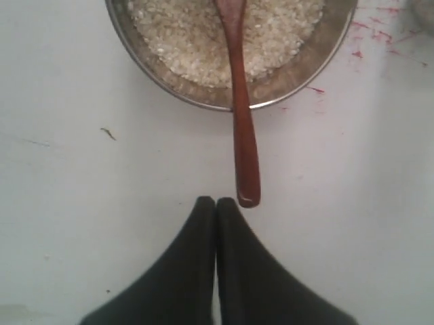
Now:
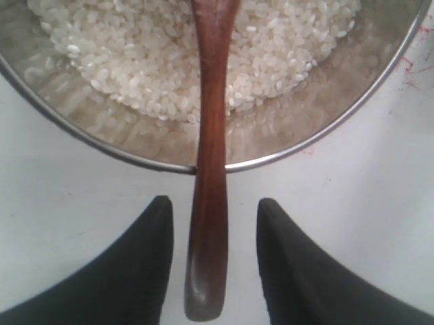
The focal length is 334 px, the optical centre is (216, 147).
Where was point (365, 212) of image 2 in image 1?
[380, 168]
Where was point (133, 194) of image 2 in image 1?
[198, 160]
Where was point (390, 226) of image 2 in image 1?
[406, 179]
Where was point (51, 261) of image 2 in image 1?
[149, 209]
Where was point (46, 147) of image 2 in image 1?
[143, 130]
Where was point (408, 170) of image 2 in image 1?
[412, 130]
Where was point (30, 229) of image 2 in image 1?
[136, 186]
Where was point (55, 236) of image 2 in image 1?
[151, 191]
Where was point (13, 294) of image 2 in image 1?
[127, 233]
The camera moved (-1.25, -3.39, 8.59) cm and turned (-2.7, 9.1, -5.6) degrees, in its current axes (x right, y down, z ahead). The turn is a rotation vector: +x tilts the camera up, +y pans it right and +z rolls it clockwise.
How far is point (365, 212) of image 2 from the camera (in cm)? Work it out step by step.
In image 1: (380, 168)
Lens distortion: small
With the camera's turn undone = (380, 168) rotated by (2.7, -9.1, 5.6) degrees = (316, 164)
Shift in x = 316 - 365 = -49 px
Pixels from centre = 316 - 216 = 100 px
Depth = (focal length * move right - pixels from centre * move ahead) / shift = (334 * (-1.25) - 100 * 8.59) / (-49) = (-417.5 - 859) / (-49) = -1276.5 / (-49) = 26.1 cm
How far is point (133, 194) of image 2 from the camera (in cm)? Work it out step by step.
In image 1: (198, 160)
Lens distortion: small
With the camera's turn undone = (198, 160) rotated by (2.7, -9.1, 5.6) degrees = (144, 140)
Shift in y = 140 - 194 = -54 px
Pixels from centre = 140 - 147 = -7 px
Depth = (focal length * move down - pixels from centre * move ahead) / shift = (334 * (-3.39) - (-7) * 8.59) / (-54) = (-1132.26 - (-60.13)) / (-54) = -1072.13 / (-54) = 19.9 cm
